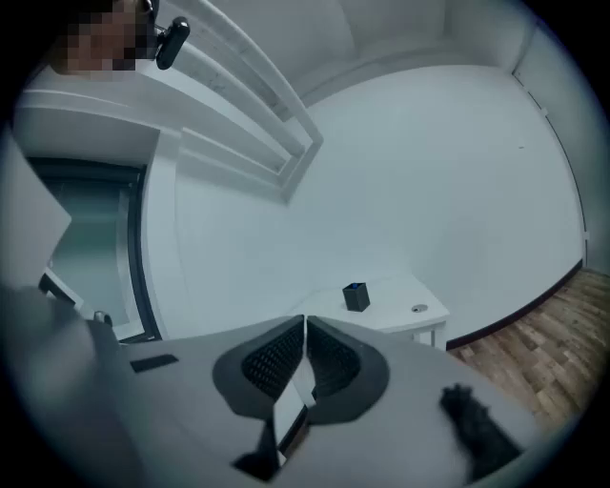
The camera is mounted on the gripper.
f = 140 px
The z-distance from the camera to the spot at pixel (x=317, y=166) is 112.5 cm.
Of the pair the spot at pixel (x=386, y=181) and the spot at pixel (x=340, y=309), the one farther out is the spot at pixel (x=386, y=181).
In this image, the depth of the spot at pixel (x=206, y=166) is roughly 64.4 cm.
